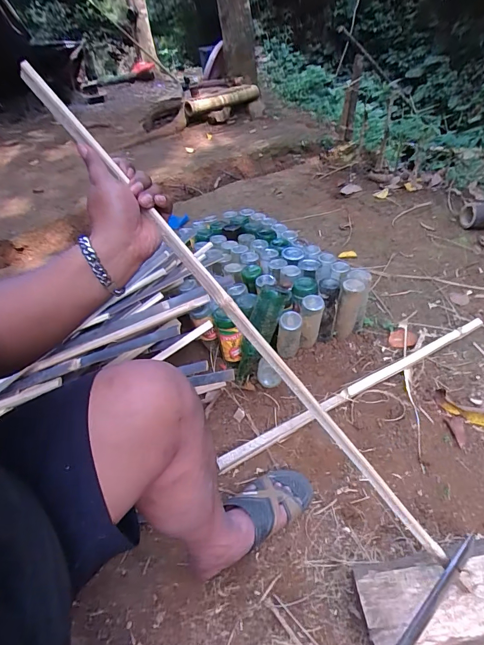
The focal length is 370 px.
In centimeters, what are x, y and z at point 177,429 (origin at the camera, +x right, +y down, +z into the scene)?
(-8.1, 13.4, 46.2)

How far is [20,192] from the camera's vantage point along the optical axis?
2.451 m

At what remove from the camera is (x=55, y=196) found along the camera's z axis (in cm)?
231.9

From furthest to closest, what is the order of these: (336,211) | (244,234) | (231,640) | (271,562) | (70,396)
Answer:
(336,211) > (244,234) > (271,562) > (231,640) > (70,396)

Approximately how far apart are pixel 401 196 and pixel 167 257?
1364 mm

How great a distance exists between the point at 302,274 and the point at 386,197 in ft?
3.461

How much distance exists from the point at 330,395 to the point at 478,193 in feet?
5.590

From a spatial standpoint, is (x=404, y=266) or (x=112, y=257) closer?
(x=112, y=257)

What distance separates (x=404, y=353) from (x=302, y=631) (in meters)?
0.709

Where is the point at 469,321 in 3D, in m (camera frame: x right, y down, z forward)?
(0.691, -0.002, 1.114)

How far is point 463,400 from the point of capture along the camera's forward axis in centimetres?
91.9

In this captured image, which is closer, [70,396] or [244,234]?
[70,396]

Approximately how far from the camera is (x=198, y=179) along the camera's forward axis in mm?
2501

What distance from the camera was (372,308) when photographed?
121.2 cm

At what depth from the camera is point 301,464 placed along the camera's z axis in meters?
0.835

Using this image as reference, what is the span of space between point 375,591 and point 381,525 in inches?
7.52

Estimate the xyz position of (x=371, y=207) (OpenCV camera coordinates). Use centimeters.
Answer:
(63.9, -56.8, 180.2)

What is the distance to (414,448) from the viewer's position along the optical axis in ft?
2.738

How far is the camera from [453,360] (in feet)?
3.344

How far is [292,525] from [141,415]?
500 millimetres

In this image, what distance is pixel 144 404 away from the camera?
421 millimetres

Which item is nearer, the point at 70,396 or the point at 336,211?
the point at 70,396

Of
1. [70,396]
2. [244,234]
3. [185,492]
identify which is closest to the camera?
[70,396]
